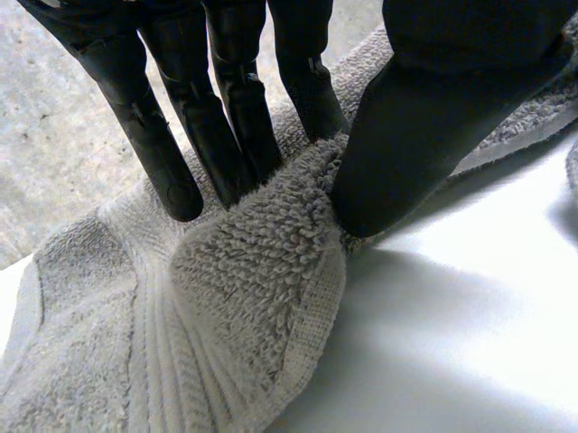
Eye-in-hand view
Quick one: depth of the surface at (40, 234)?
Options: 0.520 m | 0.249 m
0.520 m
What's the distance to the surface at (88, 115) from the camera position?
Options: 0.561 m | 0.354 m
0.561 m
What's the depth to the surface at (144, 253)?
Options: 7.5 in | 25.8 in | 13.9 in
7.5 in
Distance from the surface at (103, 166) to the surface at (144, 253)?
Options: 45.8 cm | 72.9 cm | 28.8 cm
45.8 cm
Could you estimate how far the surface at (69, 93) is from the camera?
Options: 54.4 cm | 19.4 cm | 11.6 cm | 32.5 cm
54.4 cm
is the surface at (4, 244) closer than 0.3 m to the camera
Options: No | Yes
No
